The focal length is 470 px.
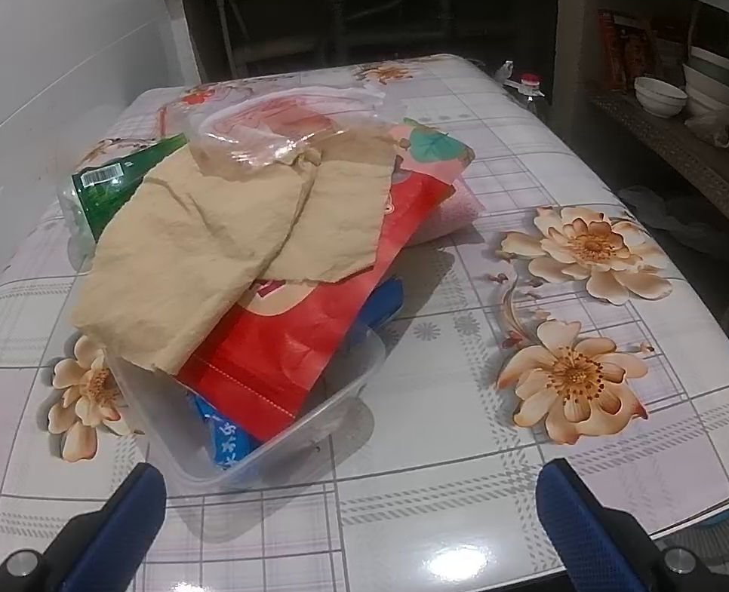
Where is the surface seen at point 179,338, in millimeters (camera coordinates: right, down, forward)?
(-79, 17, 187)

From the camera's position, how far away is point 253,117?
225 millimetres

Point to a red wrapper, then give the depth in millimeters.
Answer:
(306,343), 194 millimeters

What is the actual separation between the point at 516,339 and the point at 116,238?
228 mm

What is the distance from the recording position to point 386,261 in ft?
0.684

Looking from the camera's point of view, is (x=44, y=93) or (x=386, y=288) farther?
(x=44, y=93)

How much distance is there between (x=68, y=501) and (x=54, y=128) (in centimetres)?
50.2

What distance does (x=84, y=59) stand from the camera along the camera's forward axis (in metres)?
0.555

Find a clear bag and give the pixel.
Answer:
(268,139)

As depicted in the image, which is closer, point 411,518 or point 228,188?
point 411,518

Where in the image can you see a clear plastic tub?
[275, 449]

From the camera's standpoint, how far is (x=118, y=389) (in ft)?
0.811

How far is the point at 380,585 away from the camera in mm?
164

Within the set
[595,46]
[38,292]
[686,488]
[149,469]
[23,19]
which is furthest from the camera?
[595,46]

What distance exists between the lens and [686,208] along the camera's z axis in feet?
3.434

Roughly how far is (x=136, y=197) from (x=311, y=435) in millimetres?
165

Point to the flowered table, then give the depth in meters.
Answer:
(426, 501), 0.191 meters

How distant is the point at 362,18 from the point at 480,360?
1407 mm

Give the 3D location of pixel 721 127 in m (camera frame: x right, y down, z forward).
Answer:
(0.714, -0.359, 0.685)

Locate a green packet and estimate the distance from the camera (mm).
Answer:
(109,185), 319 mm

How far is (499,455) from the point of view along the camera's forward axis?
0.204 metres

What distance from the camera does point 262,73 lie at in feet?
4.953
